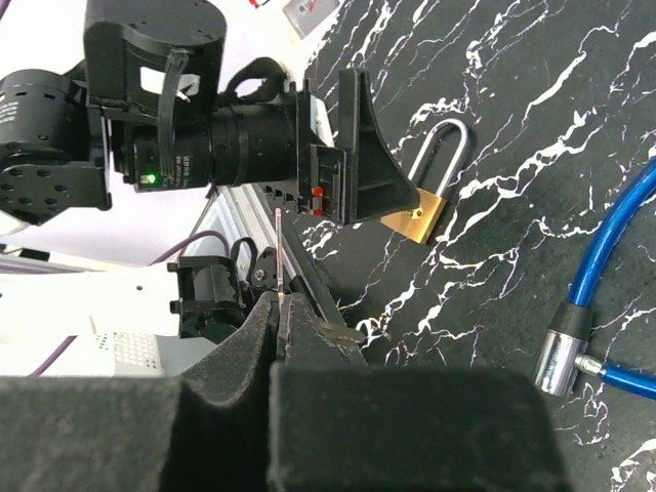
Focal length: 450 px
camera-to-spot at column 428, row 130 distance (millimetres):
443
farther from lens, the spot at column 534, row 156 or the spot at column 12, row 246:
spot at column 12, row 246
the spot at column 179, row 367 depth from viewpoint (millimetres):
726
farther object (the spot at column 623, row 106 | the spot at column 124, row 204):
spot at column 124, row 204
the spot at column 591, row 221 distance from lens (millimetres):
316
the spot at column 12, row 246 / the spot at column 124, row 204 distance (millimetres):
181
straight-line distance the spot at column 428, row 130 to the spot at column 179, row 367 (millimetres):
548
